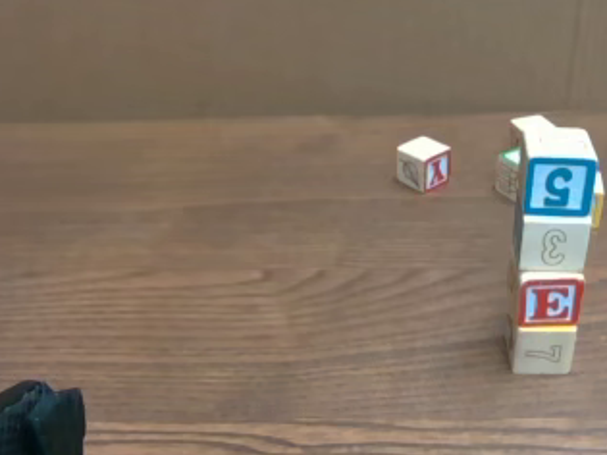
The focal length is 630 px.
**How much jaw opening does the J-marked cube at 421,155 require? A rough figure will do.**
40 mm or so.

